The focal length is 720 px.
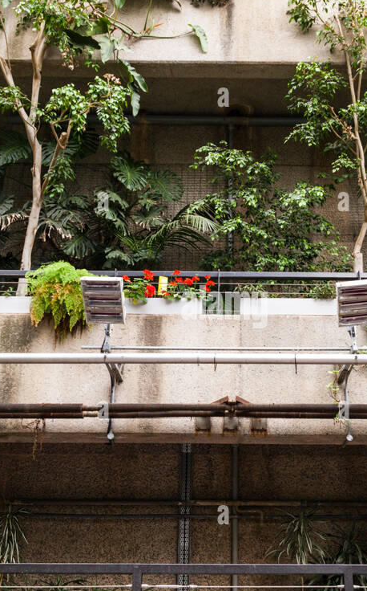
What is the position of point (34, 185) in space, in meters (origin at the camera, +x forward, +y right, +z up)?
(7.66, -1.53, 1.12)

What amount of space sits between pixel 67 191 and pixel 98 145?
0.73m

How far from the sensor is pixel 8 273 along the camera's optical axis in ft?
23.5

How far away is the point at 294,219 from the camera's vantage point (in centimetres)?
870

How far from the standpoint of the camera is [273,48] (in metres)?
8.72

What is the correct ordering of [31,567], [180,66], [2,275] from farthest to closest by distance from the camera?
1. [180,66]
2. [2,275]
3. [31,567]

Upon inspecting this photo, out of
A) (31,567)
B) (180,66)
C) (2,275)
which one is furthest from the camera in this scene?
(180,66)

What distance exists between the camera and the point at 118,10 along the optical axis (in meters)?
8.75

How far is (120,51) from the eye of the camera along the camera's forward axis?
28.3 feet

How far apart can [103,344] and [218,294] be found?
4.85 ft

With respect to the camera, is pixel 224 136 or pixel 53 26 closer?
pixel 53 26

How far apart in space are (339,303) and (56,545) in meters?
4.11

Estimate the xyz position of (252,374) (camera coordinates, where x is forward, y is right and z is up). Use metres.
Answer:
(6.36, 0.61, -0.70)

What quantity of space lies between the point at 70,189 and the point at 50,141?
34.2 inches

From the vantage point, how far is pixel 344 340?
6519 millimetres

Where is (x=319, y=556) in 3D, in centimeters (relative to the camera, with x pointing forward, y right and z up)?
(702, 136, -260)

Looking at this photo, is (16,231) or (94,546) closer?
(94,546)

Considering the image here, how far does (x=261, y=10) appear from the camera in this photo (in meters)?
8.93

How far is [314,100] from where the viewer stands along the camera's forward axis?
8.32 m

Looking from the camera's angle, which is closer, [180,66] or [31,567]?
[31,567]

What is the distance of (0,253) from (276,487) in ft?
15.5

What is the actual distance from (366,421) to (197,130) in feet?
18.1

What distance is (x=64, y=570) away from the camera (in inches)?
193
